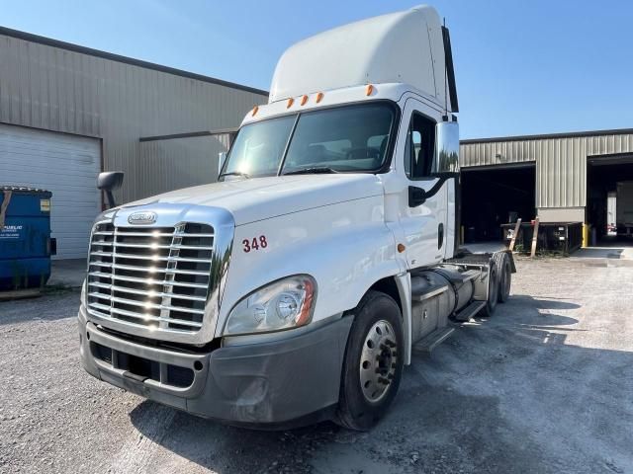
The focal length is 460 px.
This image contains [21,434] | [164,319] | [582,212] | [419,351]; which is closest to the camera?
[164,319]

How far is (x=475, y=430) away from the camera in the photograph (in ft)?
11.8

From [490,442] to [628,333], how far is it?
171 inches

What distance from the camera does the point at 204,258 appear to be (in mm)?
2758

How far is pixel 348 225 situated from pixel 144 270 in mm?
1484

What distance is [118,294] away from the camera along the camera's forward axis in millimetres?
3238

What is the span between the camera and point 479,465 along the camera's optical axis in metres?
3.09

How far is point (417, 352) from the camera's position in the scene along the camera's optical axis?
4.38 m

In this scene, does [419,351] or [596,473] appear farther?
[419,351]

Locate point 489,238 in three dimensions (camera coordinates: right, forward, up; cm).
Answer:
(1174, 3102, -10)

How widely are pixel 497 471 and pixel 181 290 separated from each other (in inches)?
93.9

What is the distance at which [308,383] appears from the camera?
285 centimetres

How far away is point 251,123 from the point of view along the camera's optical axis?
4.91 m

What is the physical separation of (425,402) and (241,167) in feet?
9.28

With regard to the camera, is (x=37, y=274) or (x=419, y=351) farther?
(x=37, y=274)

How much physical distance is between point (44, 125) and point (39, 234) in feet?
24.6

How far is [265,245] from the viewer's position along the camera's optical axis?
9.50 ft

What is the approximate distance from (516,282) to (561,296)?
2.17 metres

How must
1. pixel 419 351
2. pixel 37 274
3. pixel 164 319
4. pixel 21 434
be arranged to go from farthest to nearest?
1. pixel 37 274
2. pixel 419 351
3. pixel 21 434
4. pixel 164 319

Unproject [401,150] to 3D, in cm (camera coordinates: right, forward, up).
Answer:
(75, 404, 77)

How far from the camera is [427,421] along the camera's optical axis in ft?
12.2

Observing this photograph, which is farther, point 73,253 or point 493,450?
point 73,253

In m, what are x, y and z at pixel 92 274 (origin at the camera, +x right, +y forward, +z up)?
(-1.73, 3.53, -0.29)
